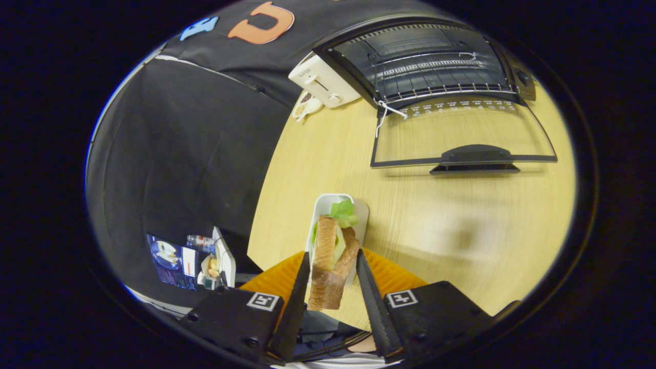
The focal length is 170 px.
please estimate depth for point (366,111)
=> 324 millimeters.
How far is point (208,245) away from point (416,221)?
=> 970 millimeters.
Identify the one closer to the camera: point (312,133) or point (416,221).
=> Point (416,221).
Tell which is farther away: point (345,156) or point (208,245).
=> Point (208,245).
What's the range from the camera to point (380,273)?
=> 99 millimeters.
